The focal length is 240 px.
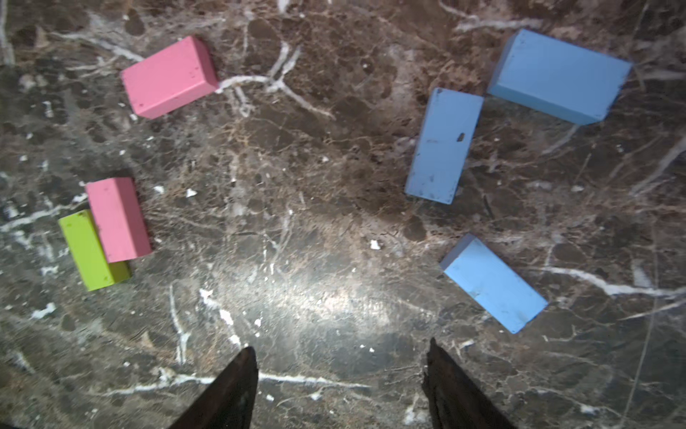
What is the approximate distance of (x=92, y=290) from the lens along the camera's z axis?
0.719 ft

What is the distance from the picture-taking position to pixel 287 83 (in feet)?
0.543

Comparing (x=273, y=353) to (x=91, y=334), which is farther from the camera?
(x=91, y=334)

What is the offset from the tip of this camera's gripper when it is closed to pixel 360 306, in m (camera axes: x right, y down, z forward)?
(0.016, 0.010, 0.088)

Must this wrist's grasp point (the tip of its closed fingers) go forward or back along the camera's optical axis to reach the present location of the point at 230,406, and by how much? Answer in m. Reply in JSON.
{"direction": "back", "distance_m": 0.023}

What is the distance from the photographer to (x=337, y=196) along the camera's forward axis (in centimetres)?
17.3

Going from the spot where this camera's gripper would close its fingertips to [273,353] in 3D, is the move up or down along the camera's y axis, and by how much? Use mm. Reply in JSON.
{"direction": "down", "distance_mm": 53}

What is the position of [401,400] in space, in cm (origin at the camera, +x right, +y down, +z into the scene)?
(4.9, 13.2, 19.0)

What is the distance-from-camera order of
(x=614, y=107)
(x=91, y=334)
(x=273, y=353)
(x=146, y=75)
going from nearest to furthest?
1. (x=614, y=107)
2. (x=146, y=75)
3. (x=273, y=353)
4. (x=91, y=334)

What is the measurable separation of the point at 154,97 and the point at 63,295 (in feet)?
0.668

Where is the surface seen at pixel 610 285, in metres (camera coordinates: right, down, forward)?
(0.177, 0.040, 0.156)

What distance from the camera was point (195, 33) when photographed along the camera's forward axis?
17.0 centimetres

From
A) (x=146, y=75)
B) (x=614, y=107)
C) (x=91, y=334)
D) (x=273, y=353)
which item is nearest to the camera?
(x=614, y=107)

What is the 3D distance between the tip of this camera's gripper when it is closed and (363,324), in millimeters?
95

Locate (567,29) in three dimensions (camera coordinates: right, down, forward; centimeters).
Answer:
(13.3, -10.4, 14.0)

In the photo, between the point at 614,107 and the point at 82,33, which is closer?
the point at 614,107

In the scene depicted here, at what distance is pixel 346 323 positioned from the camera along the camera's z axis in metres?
0.187

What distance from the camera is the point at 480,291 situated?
15.6cm

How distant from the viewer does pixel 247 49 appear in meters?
0.166

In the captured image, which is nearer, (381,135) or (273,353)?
(381,135)

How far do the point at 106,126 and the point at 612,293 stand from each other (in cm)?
38.3

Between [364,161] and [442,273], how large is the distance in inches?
3.62

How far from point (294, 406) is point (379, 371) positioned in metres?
0.081

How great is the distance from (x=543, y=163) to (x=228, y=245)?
0.744ft

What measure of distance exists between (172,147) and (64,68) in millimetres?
106

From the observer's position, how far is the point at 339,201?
173mm

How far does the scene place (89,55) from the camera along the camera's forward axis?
0.605 feet
